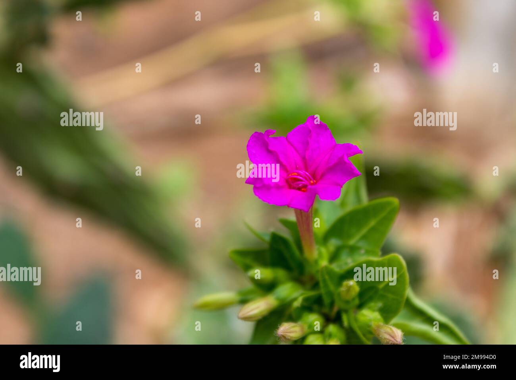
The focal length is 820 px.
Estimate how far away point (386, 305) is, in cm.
24.7
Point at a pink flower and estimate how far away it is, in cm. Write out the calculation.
Position in the image: (301, 165)
Edges: (255, 167), (361, 152)
Size in the image = √((361 - 255)² + (167 - 152)²) = 107 px
Physical size ≈ 3.0 cm
Depth = focal length · physical size / size in the image = 820 · 3.0 / 107 = 23.0 cm
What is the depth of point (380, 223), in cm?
25.4
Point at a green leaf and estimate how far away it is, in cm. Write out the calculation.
Position in the image: (425, 322)
Edges: (402, 311), (468, 344)
Size in the image = √((468 - 402)² + (344 - 311)²) = 74 px
Physical size ≈ 2.3 cm
Depth = focal length · physical size / size in the image = 820 · 2.3 / 74 = 25.5 cm
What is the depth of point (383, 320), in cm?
24.7
